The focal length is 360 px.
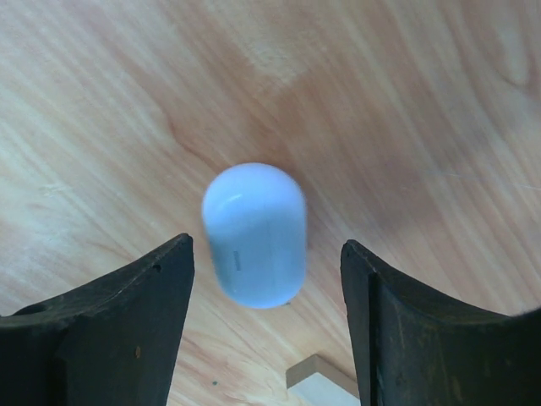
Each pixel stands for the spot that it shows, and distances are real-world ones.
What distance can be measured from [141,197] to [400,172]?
0.108 meters

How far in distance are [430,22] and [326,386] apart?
0.189 meters

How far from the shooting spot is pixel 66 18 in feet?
0.389

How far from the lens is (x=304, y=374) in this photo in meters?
0.205

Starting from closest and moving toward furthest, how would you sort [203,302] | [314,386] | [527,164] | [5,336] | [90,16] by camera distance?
[5,336]
[90,16]
[527,164]
[203,302]
[314,386]

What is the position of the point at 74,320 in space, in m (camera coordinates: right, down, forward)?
(-0.036, 0.022, 0.068)

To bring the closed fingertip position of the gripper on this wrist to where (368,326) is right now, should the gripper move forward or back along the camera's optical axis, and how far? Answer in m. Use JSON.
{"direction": "back", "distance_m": 0.050}

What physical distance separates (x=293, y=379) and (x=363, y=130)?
0.149m

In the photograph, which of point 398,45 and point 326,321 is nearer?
point 398,45

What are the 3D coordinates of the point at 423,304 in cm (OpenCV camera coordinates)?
(3.3, 2.2, 7.7)

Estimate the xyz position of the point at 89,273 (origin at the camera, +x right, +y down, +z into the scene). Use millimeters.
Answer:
(-88, 34, 177)

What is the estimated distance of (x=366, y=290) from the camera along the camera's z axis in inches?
3.96

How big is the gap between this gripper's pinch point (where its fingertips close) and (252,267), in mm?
11

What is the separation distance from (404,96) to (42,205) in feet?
0.505

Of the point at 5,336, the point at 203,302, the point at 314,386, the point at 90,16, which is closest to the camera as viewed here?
the point at 5,336

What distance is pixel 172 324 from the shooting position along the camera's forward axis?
0.120 metres

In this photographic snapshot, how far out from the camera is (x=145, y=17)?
118mm

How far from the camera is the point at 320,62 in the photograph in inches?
4.91

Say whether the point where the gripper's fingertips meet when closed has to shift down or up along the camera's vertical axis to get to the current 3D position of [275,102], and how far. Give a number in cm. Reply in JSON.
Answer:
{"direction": "up", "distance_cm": 5.4}

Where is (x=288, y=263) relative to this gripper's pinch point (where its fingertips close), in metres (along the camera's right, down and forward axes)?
(0.010, 0.008, 0.005)

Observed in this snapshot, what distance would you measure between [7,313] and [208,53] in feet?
0.572

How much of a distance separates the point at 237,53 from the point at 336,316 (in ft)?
0.454

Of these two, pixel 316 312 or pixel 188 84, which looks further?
pixel 316 312

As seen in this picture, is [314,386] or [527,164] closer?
[527,164]

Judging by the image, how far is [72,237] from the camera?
166 millimetres

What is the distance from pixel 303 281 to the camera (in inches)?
6.69

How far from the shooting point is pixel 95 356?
7.2cm
